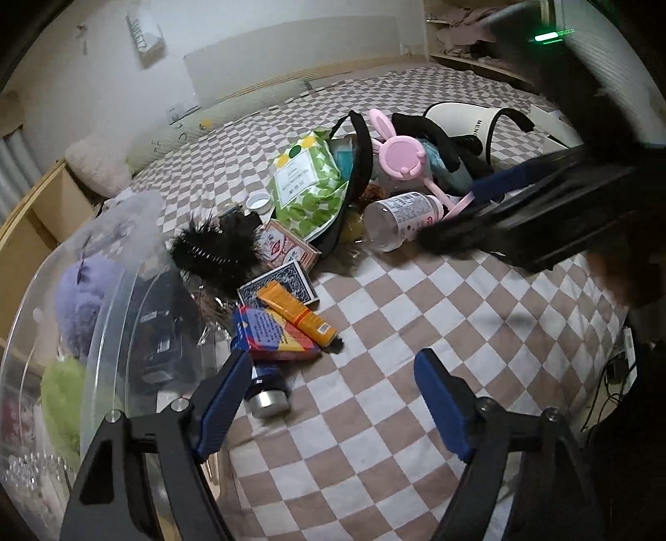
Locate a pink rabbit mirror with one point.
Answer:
[400,158]

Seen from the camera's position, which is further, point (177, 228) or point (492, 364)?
point (177, 228)

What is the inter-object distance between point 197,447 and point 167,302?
200mm

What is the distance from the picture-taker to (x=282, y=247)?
34.0 cm

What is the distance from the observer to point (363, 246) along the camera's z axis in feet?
1.186

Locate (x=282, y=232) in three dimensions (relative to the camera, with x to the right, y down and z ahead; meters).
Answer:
(-0.066, -0.072, 0.344)

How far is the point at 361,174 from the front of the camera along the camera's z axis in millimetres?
348

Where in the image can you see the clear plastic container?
[104,316]

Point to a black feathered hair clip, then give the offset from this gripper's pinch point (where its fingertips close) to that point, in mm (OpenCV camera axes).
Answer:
[212, 254], offset (-165, -78, 200)

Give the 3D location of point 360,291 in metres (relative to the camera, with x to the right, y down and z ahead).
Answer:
(0.037, 0.007, 0.321)

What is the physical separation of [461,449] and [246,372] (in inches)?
3.81

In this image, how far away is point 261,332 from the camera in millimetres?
249

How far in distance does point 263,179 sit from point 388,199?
34.1 cm

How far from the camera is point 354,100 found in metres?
0.753

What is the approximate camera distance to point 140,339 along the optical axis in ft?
0.632

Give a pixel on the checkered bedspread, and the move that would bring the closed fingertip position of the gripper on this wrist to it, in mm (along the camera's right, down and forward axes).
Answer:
(396, 333), offset (73, 20, 148)

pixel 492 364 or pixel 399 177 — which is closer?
pixel 492 364

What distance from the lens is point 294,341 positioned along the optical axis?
0.868ft

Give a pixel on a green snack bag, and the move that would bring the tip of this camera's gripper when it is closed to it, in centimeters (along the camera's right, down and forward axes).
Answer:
(308, 183), offset (-3.0, -17.1, 19.4)

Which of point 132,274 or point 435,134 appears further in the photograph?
point 435,134

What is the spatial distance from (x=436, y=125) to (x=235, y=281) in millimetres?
388

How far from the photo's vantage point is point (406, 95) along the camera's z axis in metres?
0.739

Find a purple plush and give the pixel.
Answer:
[79,296]
